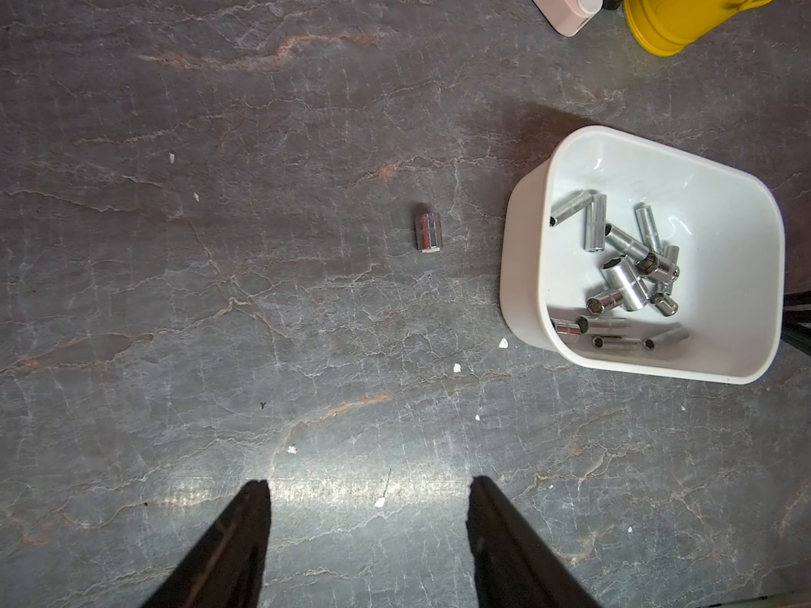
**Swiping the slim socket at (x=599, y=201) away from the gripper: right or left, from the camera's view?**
Right

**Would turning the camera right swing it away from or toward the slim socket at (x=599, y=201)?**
Toward

